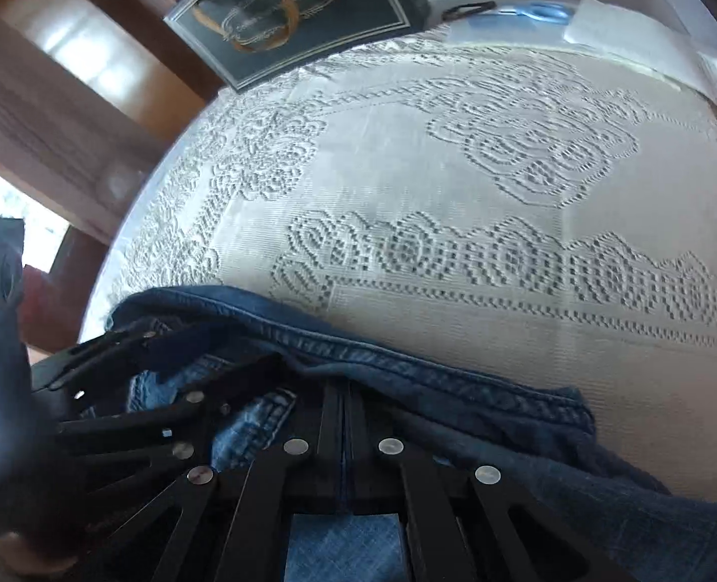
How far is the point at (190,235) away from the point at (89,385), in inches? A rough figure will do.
around 8 inches
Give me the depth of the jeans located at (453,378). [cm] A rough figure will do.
around 10 centimeters
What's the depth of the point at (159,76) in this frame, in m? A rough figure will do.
around 0.47 meters
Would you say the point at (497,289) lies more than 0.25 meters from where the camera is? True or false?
false
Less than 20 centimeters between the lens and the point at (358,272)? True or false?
true
